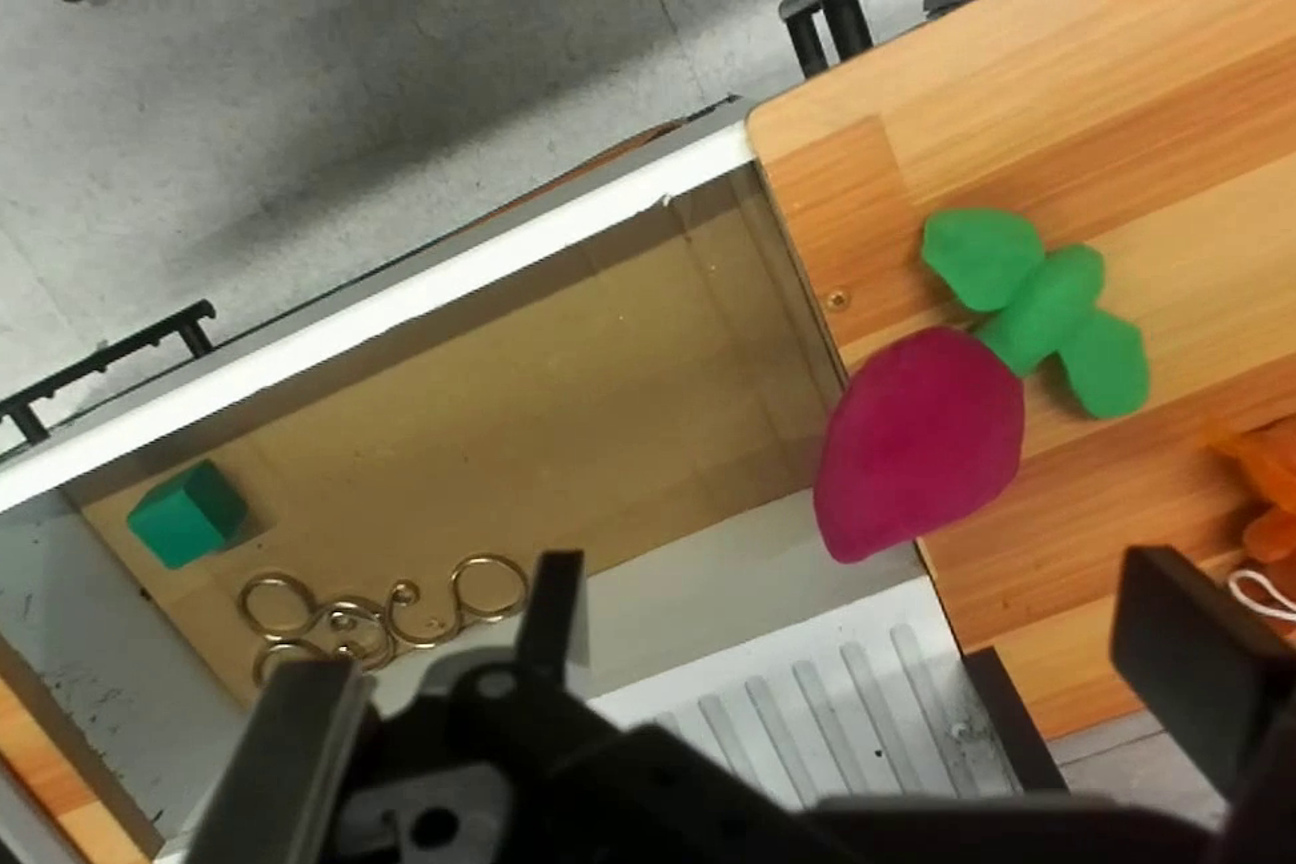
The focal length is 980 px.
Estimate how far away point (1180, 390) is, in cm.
30.0
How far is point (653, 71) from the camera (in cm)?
81.2
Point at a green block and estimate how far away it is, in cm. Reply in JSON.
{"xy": [187, 514], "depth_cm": 41.8}
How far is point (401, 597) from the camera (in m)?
0.460
